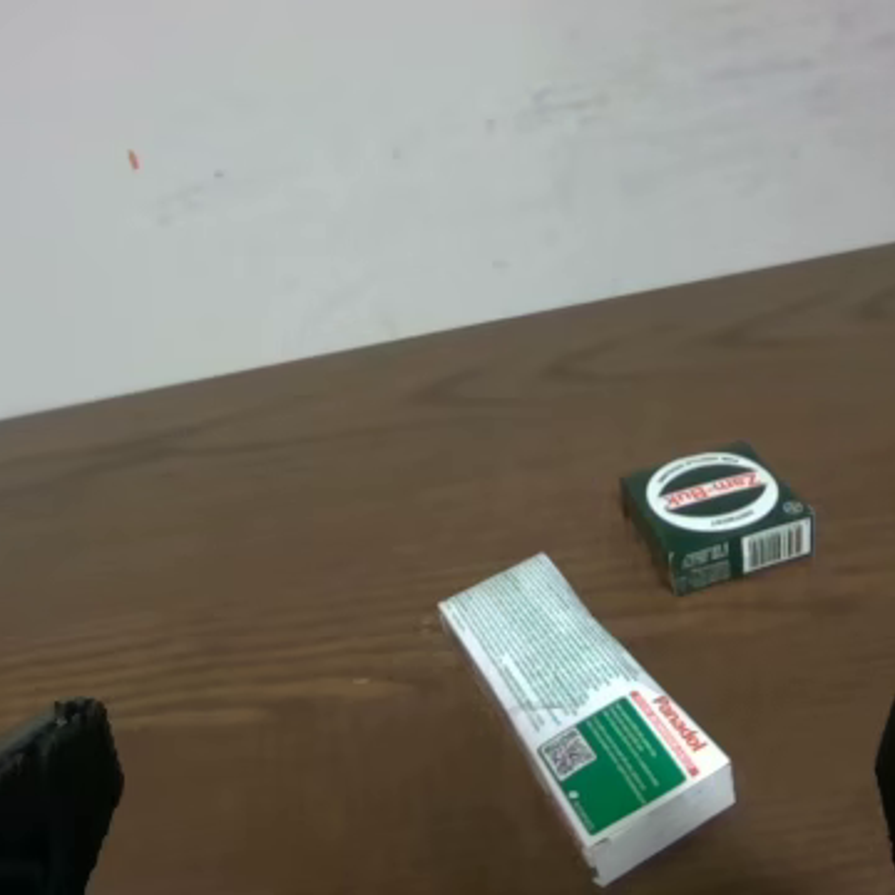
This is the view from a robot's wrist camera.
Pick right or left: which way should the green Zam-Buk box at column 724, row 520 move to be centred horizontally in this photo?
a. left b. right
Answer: a
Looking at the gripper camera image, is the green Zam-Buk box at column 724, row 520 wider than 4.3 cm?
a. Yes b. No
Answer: a
